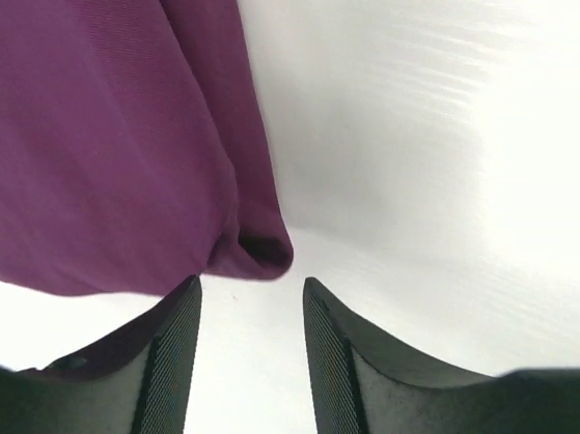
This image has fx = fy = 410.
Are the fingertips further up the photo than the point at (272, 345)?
Yes.
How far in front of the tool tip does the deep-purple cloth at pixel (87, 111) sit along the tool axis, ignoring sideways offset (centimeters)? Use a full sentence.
For the fingertips to be even with the deep-purple cloth at pixel (87, 111), the arm must advance 5.1 centimeters.
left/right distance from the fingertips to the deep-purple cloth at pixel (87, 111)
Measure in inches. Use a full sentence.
The off-center distance of the deep-purple cloth at pixel (87, 111) from the gripper centerline is 2.4 inches left.
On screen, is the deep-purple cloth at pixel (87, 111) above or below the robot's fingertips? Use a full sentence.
The deep-purple cloth at pixel (87, 111) appears above the robot's fingertips in the image.
